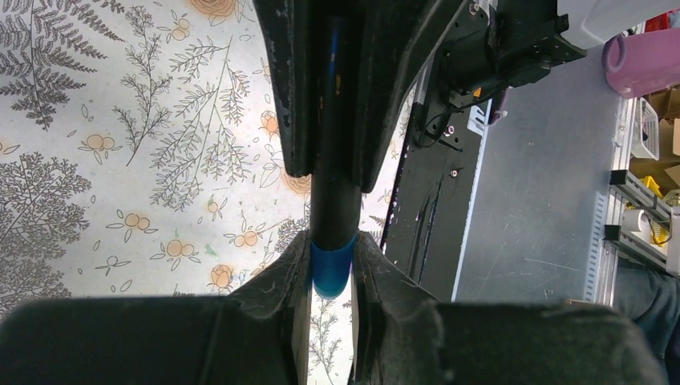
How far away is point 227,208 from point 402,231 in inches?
7.70

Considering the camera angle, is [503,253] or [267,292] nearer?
[267,292]

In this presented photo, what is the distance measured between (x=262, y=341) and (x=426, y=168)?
38.2cm

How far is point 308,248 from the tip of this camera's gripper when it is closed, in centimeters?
3.2

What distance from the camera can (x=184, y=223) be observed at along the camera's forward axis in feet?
0.898

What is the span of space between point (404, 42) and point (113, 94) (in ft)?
0.853

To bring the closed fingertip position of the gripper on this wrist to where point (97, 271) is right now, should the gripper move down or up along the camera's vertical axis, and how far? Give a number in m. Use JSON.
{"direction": "down", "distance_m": 0.035}

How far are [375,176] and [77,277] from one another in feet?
0.813

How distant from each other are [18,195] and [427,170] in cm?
36.6

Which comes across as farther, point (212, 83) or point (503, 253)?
point (503, 253)

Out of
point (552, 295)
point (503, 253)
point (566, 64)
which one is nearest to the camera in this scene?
point (503, 253)

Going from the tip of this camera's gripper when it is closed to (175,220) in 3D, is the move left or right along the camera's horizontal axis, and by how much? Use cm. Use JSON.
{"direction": "left", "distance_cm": 12.9}

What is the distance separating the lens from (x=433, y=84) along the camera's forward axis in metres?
0.408

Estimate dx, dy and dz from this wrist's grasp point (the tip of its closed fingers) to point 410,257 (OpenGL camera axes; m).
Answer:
(0.081, -0.052, -0.246)

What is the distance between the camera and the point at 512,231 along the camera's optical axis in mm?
498

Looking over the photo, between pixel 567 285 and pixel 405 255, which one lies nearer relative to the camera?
pixel 405 255

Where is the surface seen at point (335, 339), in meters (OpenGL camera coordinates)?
(-0.006, -0.143, -0.344)

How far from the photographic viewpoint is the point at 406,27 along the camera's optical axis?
6.6 centimetres

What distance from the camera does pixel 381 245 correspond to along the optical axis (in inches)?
14.78

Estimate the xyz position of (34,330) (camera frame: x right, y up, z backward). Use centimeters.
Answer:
(-2.9, -1.3, -3.2)

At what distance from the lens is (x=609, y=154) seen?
26.38 inches

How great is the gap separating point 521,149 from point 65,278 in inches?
21.74

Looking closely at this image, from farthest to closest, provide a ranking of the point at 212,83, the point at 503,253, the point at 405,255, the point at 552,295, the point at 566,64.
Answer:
the point at 566,64, the point at 552,295, the point at 503,253, the point at 405,255, the point at 212,83

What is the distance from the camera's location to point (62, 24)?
235mm

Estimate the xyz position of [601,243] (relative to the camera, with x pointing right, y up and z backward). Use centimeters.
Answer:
(49.4, -9.0, -64.8)

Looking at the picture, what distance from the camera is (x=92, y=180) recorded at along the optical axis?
9.54 inches

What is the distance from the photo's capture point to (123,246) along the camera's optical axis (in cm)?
25.1
